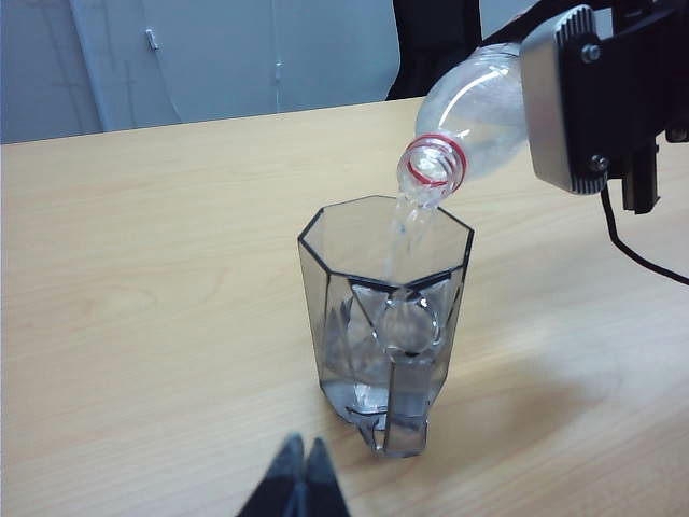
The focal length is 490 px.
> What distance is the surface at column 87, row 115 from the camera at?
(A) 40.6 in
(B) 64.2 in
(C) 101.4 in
B
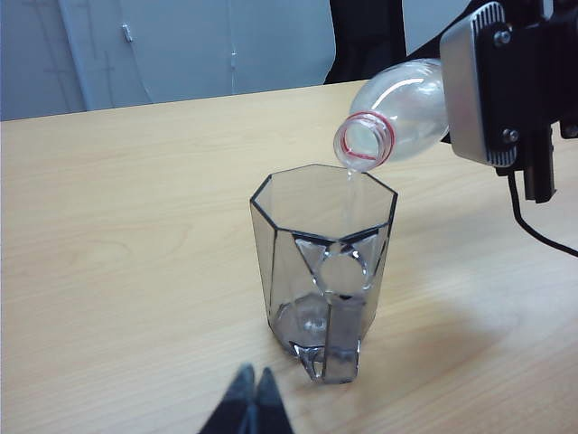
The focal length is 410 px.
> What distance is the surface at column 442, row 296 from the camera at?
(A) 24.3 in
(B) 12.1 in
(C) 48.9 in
B
